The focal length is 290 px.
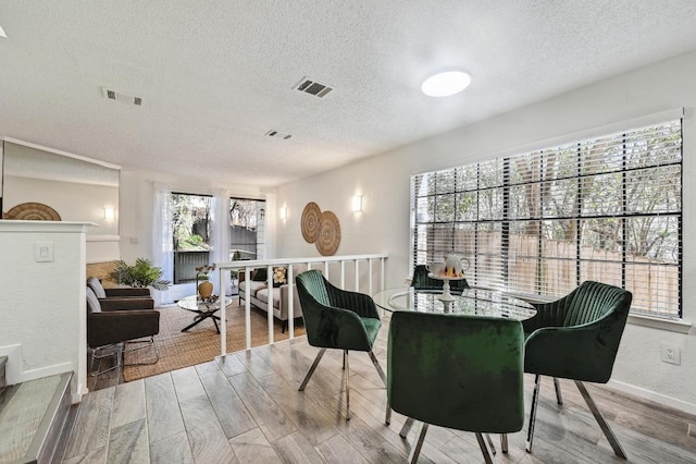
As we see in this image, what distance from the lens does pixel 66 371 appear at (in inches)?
76.9

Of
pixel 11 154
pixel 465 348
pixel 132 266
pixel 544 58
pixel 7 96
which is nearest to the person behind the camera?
pixel 465 348

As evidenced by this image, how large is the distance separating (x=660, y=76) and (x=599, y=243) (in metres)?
1.20

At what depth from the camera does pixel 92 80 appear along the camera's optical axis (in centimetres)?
224

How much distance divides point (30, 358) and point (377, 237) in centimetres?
347

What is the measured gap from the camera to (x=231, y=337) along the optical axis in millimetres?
3975

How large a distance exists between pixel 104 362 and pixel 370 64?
396 cm

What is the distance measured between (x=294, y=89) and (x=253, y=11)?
84 cm

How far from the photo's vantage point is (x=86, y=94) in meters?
2.48

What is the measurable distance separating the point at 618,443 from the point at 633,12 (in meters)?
2.25

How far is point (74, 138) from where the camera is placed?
12.0 ft

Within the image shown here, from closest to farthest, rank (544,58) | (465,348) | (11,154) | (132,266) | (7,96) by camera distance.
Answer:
(465,348) < (544,58) < (7,96) < (11,154) < (132,266)

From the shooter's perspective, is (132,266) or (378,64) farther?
(132,266)

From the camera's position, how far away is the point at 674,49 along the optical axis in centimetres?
188

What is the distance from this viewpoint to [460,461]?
1.46 meters

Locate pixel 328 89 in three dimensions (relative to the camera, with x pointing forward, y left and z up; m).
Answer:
(2.42, 0.16, 1.17)

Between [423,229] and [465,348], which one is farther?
[423,229]

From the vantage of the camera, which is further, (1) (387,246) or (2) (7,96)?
(1) (387,246)

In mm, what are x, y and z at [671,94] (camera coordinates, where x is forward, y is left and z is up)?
(1982, -2178, 926)

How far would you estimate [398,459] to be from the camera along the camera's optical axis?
148 cm

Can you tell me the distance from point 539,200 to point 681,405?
1.63 m

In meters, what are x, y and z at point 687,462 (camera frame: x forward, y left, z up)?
(1.46, -1.69, -1.14)

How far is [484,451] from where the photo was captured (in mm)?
1262
